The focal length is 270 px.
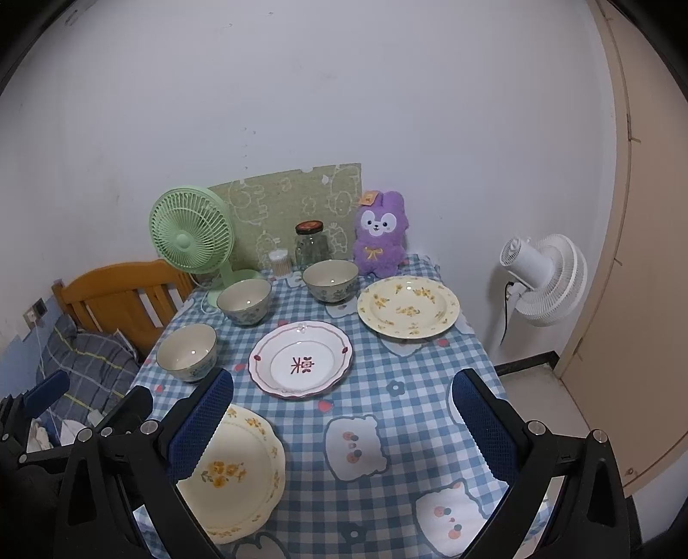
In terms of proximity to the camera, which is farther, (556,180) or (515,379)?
(515,379)

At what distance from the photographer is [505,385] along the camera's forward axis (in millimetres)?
1101

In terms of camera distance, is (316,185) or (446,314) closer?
(446,314)

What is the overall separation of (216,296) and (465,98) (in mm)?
868

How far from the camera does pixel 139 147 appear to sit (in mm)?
527

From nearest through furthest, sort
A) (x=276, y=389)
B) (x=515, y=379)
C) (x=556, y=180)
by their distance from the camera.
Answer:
(x=276, y=389) < (x=556, y=180) < (x=515, y=379)

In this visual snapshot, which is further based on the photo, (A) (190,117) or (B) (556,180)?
(B) (556,180)

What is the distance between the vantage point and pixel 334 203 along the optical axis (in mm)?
688

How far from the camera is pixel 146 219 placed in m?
0.66

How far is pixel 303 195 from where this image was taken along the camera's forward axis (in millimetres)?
672

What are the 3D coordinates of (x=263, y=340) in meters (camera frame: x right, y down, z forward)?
(-0.144, 0.083, 0.469)

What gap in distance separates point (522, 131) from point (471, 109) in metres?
0.19

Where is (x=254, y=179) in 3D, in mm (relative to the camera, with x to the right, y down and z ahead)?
(-235, -310, 638)

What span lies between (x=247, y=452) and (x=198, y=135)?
74.3cm

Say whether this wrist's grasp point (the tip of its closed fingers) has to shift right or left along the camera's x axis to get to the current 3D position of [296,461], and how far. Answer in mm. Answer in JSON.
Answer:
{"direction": "left", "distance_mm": 61}

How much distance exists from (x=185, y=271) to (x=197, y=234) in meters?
0.13

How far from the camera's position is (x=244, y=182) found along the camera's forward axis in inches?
25.21

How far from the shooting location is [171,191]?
0.44 meters

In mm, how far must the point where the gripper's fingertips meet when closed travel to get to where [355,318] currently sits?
420

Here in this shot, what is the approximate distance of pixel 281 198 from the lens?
26.41 inches

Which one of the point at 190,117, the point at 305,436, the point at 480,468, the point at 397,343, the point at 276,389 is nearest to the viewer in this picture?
the point at 480,468

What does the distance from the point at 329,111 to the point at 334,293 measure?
458mm

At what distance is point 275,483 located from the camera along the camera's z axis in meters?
0.25

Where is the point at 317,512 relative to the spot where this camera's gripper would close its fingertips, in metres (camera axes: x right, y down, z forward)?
(-0.030, 0.223, 0.107)

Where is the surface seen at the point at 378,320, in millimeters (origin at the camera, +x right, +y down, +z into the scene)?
(67, 48, 488)

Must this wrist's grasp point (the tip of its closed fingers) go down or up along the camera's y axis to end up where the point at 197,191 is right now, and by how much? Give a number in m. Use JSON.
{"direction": "up", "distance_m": 0.245}

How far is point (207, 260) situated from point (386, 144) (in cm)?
52.4
